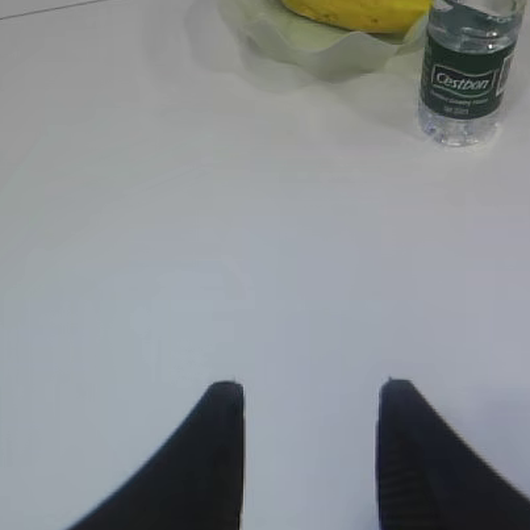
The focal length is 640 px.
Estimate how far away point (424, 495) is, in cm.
8.4
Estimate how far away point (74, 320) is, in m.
0.406
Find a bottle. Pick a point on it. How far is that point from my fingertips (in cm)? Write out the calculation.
Where the fingertips would meet: pixel (310, 427), depth ≈ 12.0 cm
Bottle: pixel (476, 12), depth ≈ 40.1 cm
Ahead = object depth − fingertip depth = 40.1 − 12.0 = 28.1 cm
Right of the fingertips ≈ 10.8 cm
Down from the fingertips ≈ -18.2 cm
Total distance = √(ahead² + right² + down²) = √(28.1² + 10.8² + (-18.2)²) = 35.2 cm
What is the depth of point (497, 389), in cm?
35.8
